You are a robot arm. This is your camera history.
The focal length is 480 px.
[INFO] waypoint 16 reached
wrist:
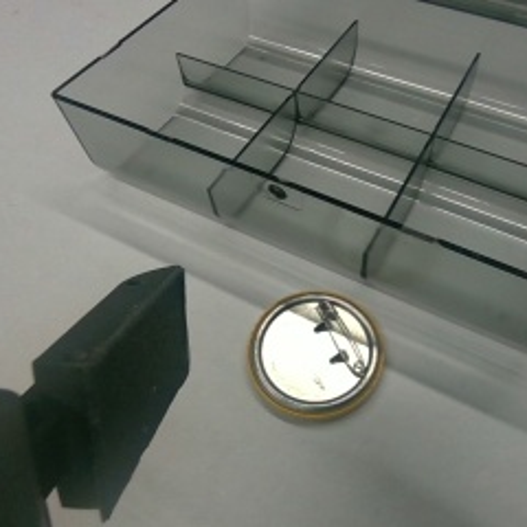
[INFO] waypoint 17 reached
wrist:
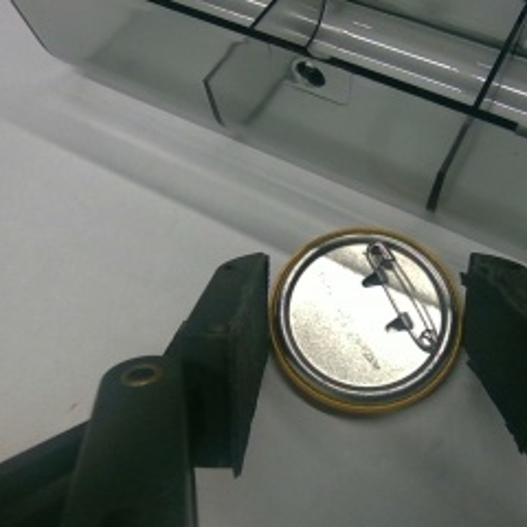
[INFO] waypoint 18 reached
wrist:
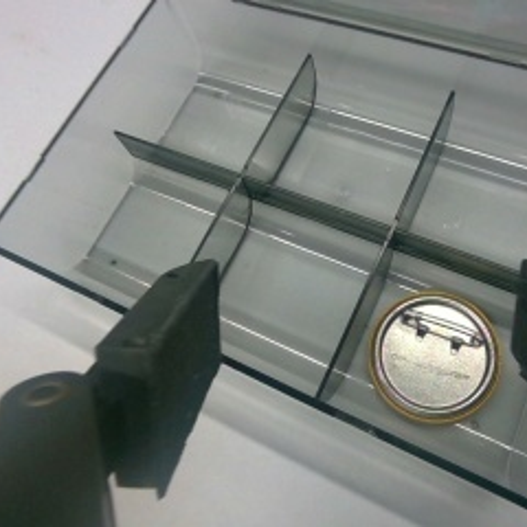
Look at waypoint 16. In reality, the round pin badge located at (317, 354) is 1.7 inches wide.
